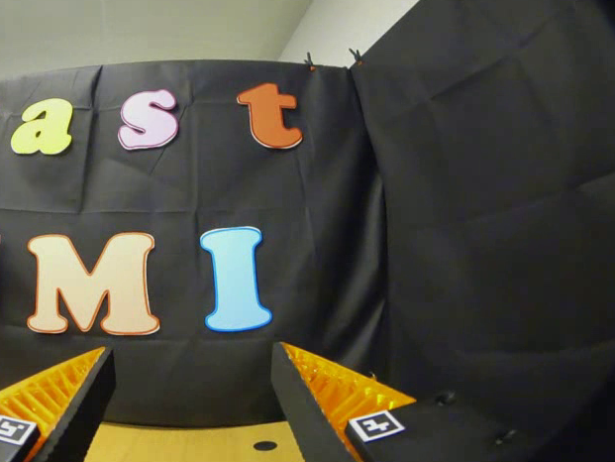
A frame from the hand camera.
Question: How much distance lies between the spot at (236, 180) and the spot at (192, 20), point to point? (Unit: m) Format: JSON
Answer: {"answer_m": 1.918}

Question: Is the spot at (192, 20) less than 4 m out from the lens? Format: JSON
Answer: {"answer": true}

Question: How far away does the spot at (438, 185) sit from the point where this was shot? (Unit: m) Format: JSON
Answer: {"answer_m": 0.862}

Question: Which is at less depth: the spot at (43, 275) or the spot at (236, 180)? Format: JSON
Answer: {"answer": "spot at (43, 275)"}

